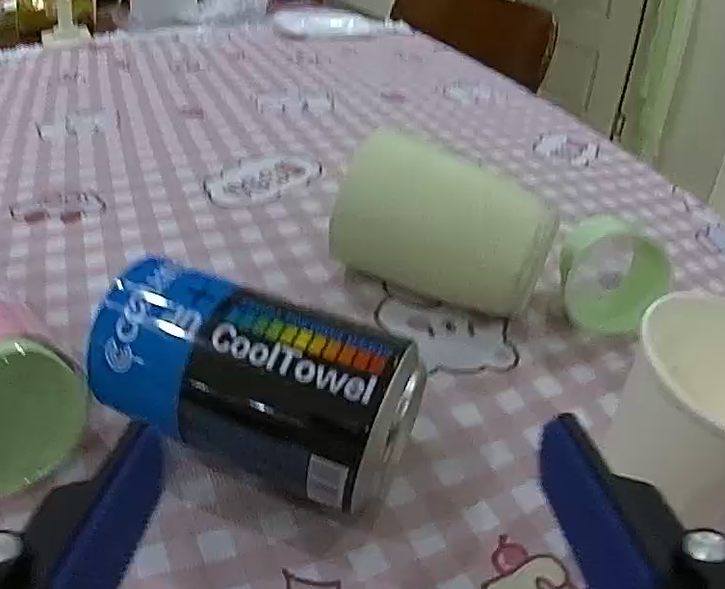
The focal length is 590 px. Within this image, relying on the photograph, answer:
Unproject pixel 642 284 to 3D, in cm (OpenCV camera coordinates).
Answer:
(16.3, -0.5, 31.8)

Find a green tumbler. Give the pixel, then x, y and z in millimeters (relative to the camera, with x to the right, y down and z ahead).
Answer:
(440,228), at (37, -31, 280)

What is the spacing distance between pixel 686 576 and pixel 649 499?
18 millimetres

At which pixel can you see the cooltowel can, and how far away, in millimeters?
(256,382), 183 millimeters

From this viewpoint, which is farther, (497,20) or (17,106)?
(497,20)

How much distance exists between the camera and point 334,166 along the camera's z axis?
1.464 ft

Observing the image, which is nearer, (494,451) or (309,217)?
(494,451)

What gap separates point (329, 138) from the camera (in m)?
0.492

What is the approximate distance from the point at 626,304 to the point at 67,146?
1.409 feet

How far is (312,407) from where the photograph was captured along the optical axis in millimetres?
178

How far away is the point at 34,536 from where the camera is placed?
74mm

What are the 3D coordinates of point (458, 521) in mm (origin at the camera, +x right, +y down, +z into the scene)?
(37, 86, 213)

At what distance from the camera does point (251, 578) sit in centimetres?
18.4

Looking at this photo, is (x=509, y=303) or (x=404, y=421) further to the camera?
(x=509, y=303)

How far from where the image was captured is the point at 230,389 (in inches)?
7.23

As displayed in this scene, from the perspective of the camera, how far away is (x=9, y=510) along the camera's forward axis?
0.185 m

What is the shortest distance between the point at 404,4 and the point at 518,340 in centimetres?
99.2

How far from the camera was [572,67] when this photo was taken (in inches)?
87.57

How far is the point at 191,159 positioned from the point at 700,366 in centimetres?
37.3
